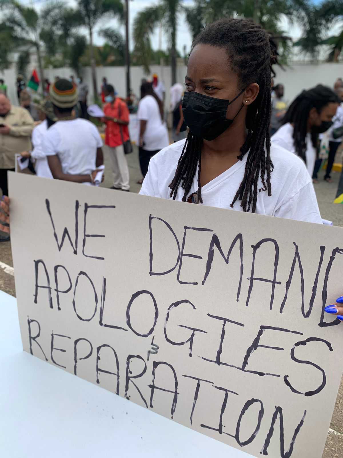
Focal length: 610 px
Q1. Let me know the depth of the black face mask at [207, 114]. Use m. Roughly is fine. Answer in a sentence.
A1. It's 1.3 meters away.

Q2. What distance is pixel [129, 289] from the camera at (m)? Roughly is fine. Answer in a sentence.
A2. It's about 1.3 meters away.

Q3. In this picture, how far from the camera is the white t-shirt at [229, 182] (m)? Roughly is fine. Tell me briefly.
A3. Roughly 1.3 meters.

